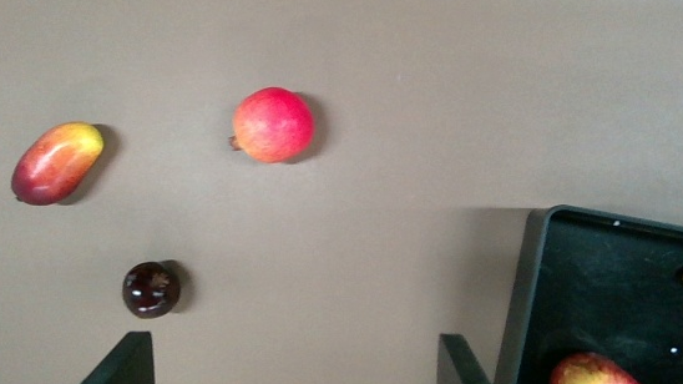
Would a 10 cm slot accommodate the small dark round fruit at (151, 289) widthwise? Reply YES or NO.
YES.
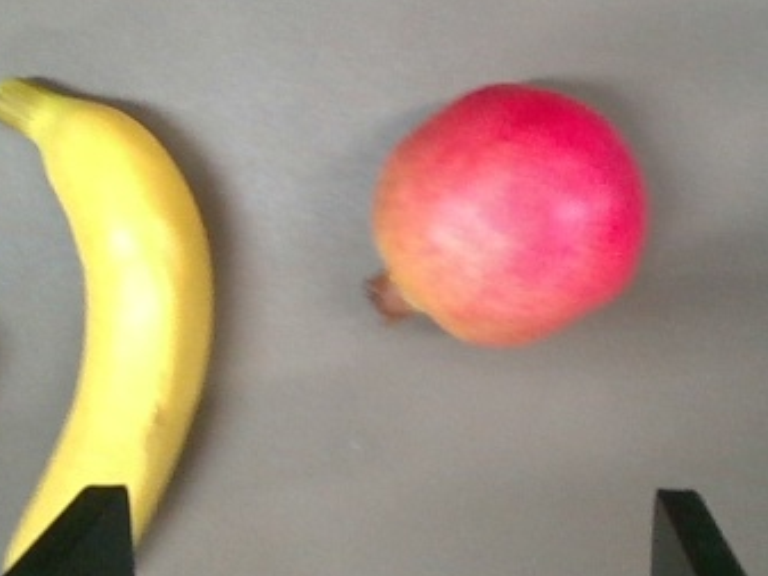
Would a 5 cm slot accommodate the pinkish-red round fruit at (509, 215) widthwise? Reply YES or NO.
NO.
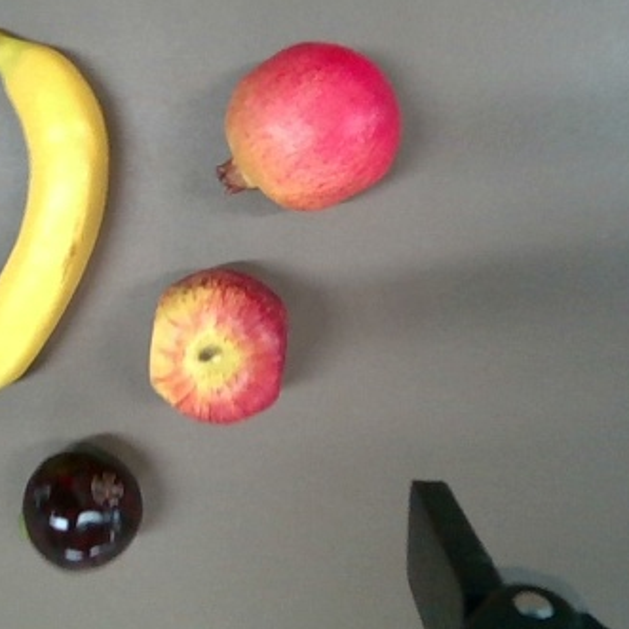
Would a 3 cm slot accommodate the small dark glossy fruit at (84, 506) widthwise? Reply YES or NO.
NO.
